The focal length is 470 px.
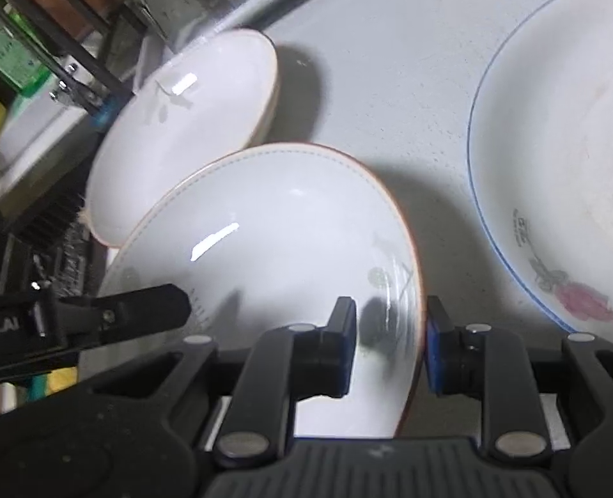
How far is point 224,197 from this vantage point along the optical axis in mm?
210

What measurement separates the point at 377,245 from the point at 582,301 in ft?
0.247

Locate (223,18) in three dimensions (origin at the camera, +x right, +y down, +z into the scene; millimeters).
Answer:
(-86, -216, 410)

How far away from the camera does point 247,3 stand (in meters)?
0.367

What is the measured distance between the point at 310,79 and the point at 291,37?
6.8cm

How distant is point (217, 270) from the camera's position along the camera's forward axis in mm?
217

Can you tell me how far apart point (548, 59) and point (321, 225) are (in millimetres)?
129

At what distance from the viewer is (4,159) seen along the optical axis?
2.090 ft

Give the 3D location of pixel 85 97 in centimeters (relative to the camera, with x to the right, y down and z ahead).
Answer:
(-25.6, -16.1, 47.5)

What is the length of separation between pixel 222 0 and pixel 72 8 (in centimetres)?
16.0

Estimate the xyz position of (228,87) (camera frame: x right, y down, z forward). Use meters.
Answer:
(-0.062, -0.120, 0.340)

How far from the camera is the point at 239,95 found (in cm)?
33.5

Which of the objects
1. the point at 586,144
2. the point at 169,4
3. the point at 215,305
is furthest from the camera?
the point at 169,4

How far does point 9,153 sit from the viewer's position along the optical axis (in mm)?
631

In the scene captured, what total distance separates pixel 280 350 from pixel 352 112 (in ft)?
0.695

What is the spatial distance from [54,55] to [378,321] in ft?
1.565

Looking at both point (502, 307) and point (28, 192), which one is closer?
point (502, 307)

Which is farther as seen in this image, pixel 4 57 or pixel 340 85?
pixel 4 57

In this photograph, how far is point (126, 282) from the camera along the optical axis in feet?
0.693

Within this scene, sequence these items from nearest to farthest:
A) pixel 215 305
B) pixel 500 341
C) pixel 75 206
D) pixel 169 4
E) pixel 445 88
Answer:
1. pixel 500 341
2. pixel 215 305
3. pixel 445 88
4. pixel 169 4
5. pixel 75 206

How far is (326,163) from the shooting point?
17.4 cm

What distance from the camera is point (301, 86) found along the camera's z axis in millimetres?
312

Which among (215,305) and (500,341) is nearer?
(500,341)
